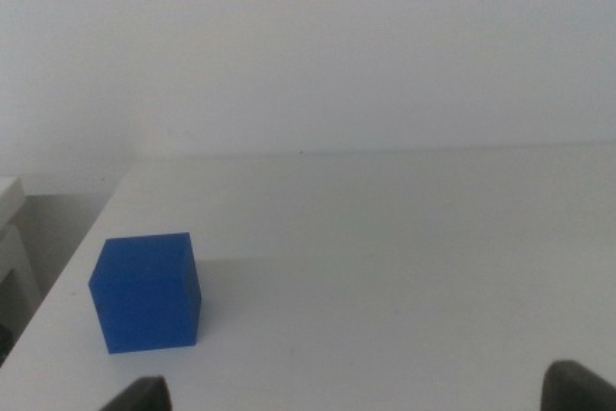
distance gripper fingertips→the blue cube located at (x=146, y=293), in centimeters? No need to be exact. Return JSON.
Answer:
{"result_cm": 27}
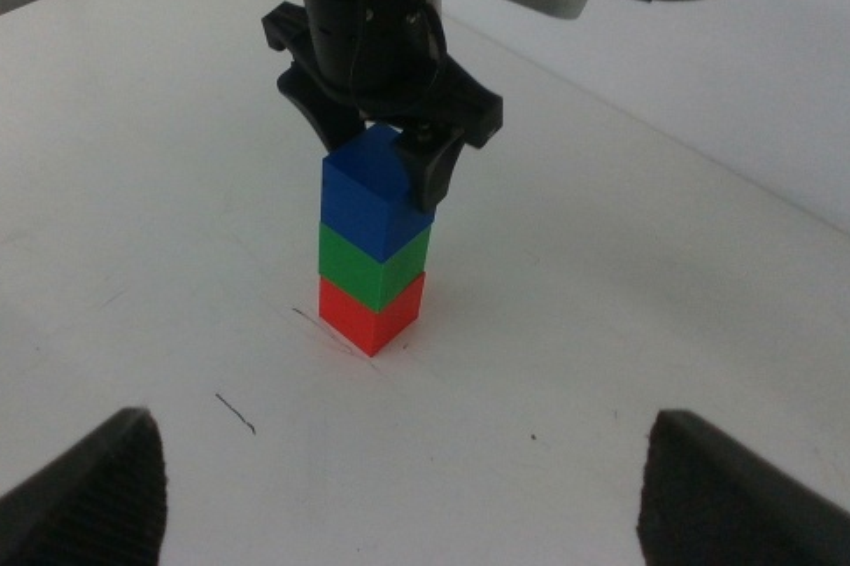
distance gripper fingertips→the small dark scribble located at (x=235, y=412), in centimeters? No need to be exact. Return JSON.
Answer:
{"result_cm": 39}
